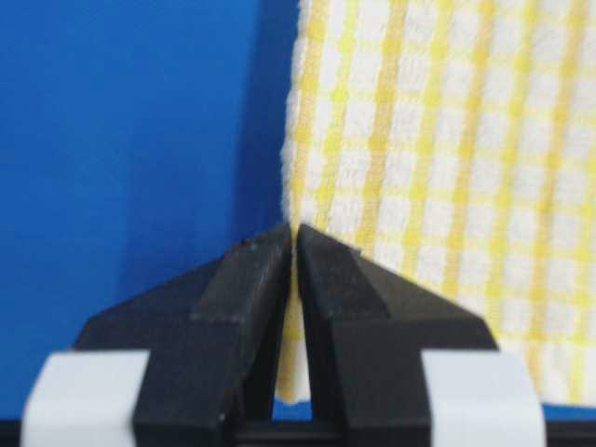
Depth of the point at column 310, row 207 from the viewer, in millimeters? The depth is 172 millimeters.
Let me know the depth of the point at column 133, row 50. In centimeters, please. The camera is 15.7 centimeters from the point at column 133, row 50.
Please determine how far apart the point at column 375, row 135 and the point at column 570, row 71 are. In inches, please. They're about 2.5 inches apart.
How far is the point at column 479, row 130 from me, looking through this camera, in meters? Maybe 0.178 meters.
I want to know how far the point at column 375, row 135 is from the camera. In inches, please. The camera is 6.9 inches from the point at column 375, row 135.
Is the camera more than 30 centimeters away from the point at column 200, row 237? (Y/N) N
